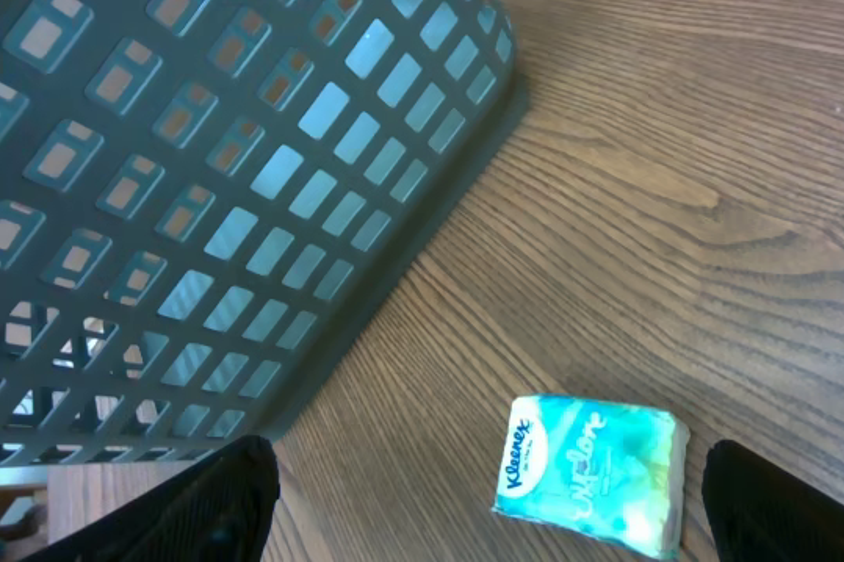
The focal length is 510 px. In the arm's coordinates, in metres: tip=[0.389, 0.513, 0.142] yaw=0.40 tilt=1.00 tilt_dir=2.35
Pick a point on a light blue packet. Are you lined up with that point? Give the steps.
Light blue packet: pixel (589, 478)
Going straight down, the gripper lands at: (652, 499)
Gap right in the image ≈ -0.023 m
Gap up in the image ≈ 0.009 m
Image right, in the arm's axes = (cos(yaw), sin(yaw)) = (cos(0.40), sin(0.40)) = (0.921, 0.389)
Image up, in the arm's axes = (-sin(yaw), cos(yaw)) = (-0.389, 0.921)
Move = gap right · image right + gap up · image up = -0.023 · (0.921, 0.389) + 0.009 · (-0.389, 0.921) = (-0.025, -0.001) m
Goal = tip + move = (0.389, 0.513) + (-0.025, -0.001) = (0.364, 0.512) m
Distance to move = √((-0.025)² + (-0.001)²) = 0.025 m
Lined up (within 0.02 m)? 0.025 ≥ 0.02, so no
